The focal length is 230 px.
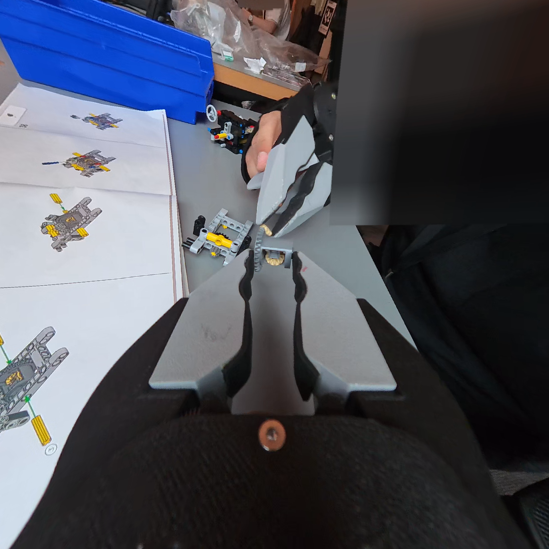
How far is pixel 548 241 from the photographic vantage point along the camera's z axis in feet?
0.648

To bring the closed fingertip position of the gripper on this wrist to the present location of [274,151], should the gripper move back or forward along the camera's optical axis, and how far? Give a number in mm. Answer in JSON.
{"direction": "forward", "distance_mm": 28}

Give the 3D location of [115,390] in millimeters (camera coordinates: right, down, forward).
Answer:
(-42, 31, 62)

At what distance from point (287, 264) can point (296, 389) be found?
0.316 ft

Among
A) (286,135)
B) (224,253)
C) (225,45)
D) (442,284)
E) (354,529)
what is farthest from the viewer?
(225,45)

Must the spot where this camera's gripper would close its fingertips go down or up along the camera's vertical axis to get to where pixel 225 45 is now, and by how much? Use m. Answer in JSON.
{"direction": "up", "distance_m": 0.556}

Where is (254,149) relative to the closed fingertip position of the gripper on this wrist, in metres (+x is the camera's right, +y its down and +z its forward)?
(-0.021, -0.120, 0.095)

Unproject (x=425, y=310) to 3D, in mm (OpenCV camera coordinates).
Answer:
(199, 48, 304)

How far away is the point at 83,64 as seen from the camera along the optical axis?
1.174ft

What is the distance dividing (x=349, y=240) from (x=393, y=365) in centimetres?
27.8

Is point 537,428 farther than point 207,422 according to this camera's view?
Yes

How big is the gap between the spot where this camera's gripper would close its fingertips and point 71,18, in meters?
0.468

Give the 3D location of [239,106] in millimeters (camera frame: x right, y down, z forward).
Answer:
(-92, -445, 609)

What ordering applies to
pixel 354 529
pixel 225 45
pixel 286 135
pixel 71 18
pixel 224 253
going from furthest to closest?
pixel 225 45 > pixel 71 18 > pixel 224 253 > pixel 286 135 > pixel 354 529

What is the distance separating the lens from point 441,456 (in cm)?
5.0

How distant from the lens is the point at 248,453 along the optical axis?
0.155 ft

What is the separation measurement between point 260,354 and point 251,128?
0.398 m

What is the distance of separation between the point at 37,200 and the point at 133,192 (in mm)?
75

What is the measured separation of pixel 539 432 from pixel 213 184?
0.479 meters

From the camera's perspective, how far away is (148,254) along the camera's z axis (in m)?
0.201

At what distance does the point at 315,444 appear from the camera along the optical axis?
0.048 metres

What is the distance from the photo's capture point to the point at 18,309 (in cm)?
15.1

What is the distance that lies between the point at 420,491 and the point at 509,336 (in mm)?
271

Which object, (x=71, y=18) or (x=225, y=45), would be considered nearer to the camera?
(x=71, y=18)

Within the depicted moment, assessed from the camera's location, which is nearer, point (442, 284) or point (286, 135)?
point (286, 135)

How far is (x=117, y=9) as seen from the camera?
1.440 feet

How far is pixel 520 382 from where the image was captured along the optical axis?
0.755 ft
